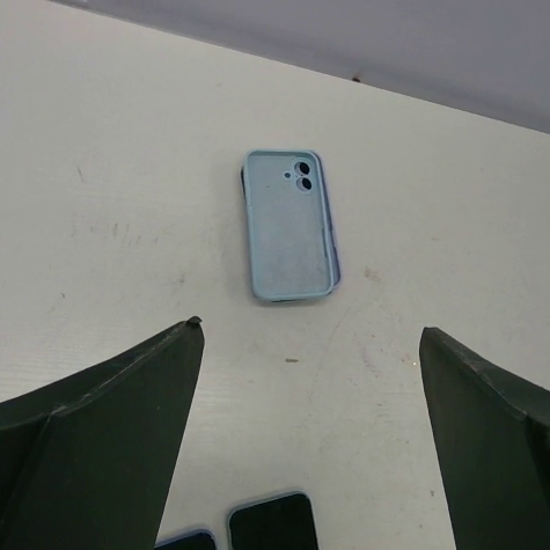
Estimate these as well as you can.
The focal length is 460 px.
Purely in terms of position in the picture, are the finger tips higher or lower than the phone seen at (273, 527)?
Higher.

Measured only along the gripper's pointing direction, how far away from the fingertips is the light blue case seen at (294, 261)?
21.6 centimetres.

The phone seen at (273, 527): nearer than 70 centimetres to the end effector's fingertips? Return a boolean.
True

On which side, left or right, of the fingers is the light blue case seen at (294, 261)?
Left.

